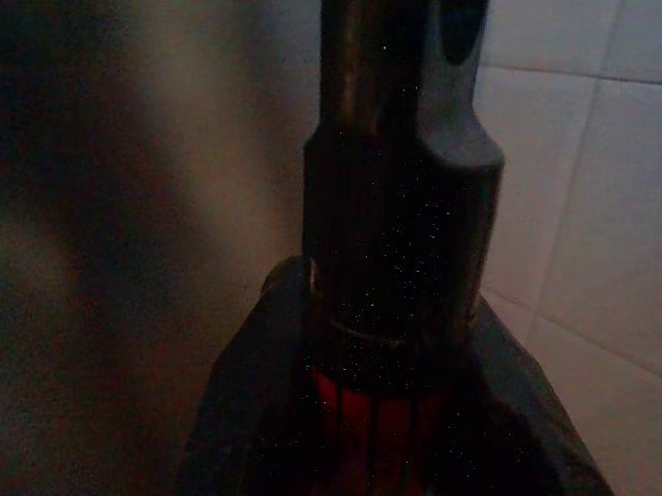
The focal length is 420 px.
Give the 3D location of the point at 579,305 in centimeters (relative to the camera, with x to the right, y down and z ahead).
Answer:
(22.1, 5.1, 37.9)

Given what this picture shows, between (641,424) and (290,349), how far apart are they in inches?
17.95

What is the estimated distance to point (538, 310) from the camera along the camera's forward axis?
0.418m

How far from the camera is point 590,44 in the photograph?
0.928 feet

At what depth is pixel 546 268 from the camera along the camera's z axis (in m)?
0.389

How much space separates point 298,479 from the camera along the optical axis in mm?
61

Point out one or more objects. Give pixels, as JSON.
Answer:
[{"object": "dark dustpan handle", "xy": [398, 239]}]

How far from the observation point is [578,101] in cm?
30.4

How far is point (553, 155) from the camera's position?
335mm

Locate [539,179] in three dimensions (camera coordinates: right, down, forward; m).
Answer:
(0.172, -0.058, 0.354)

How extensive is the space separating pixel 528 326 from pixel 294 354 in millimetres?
432

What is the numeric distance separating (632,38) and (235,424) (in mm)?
329

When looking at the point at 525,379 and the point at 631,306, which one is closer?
the point at 525,379

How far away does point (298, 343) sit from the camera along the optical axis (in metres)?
0.064

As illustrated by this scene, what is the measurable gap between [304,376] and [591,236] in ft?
1.163

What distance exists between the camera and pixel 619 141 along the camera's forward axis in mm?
296

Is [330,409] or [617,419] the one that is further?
[617,419]

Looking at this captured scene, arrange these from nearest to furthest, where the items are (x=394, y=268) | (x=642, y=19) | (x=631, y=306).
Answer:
1. (x=394, y=268)
2. (x=642, y=19)
3. (x=631, y=306)
